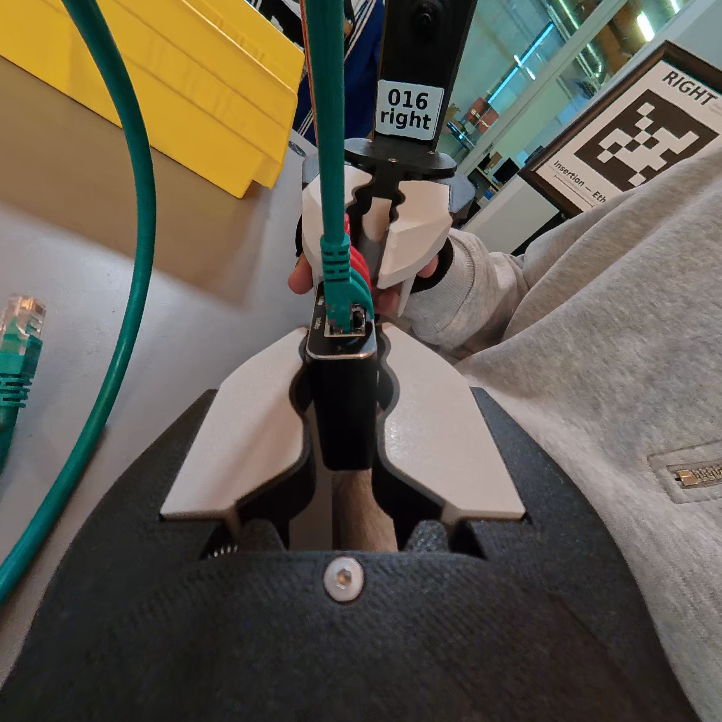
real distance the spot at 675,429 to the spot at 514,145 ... 191.4 inches
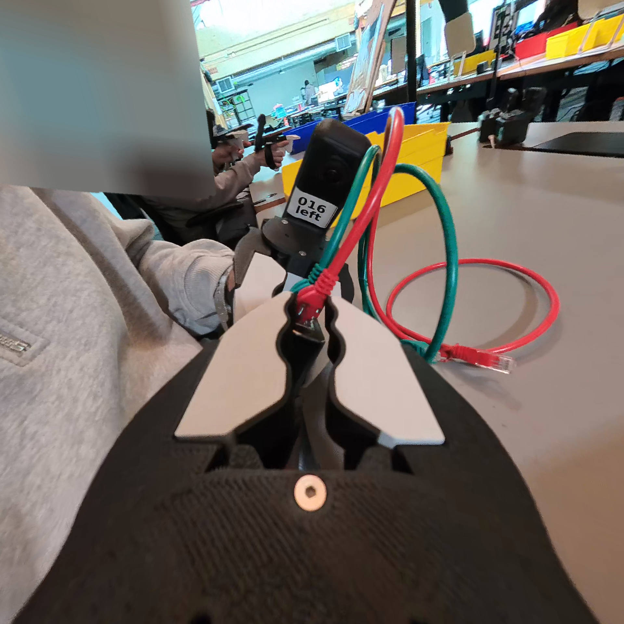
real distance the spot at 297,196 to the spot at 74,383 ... 8.0 inches
